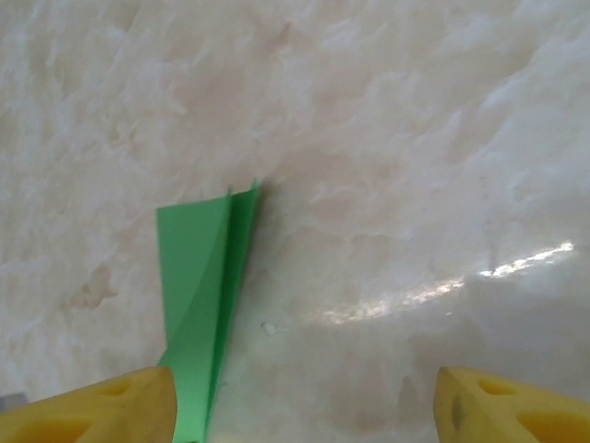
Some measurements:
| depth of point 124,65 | 31cm |
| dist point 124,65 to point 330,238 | 21cm |
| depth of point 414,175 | 19cm |
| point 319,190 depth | 22cm |
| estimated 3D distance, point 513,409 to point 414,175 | 13cm |
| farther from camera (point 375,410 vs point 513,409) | point 375,410 |
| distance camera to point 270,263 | 23cm |
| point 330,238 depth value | 21cm |
